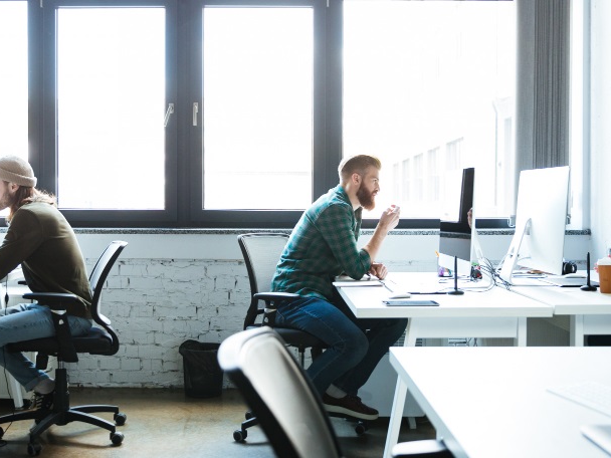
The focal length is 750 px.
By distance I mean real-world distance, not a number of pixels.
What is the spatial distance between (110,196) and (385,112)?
1.72 metres

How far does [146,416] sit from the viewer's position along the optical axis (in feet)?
12.1

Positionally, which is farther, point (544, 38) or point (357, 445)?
point (544, 38)

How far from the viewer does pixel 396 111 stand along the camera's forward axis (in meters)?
4.56

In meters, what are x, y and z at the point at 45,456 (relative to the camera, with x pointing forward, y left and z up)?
(3.05, 1.07, -0.94)

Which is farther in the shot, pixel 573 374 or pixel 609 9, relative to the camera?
pixel 609 9

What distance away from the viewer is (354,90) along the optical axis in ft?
14.8

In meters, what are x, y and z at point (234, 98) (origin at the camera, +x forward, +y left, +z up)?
(4.49, 0.42, 0.78)

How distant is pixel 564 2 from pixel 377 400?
2520 millimetres

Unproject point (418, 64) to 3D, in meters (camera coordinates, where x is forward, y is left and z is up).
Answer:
(4.55, -0.67, 0.98)

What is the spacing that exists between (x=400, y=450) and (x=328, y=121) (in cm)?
333

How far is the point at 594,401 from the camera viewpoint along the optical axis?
1385mm

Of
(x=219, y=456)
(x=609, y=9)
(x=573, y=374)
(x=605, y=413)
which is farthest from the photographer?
(x=609, y=9)

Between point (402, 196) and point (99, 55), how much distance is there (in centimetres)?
200

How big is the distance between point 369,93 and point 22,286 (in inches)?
89.6

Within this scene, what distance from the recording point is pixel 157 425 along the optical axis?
11.6ft

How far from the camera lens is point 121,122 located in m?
4.44

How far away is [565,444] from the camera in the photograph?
3.81 feet

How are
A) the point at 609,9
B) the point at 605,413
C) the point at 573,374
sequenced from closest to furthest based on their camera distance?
the point at 605,413 < the point at 573,374 < the point at 609,9

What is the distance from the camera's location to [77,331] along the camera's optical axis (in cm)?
319

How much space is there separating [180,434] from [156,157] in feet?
5.75

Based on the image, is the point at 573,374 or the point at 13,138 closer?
the point at 573,374

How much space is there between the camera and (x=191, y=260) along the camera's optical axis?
431 centimetres
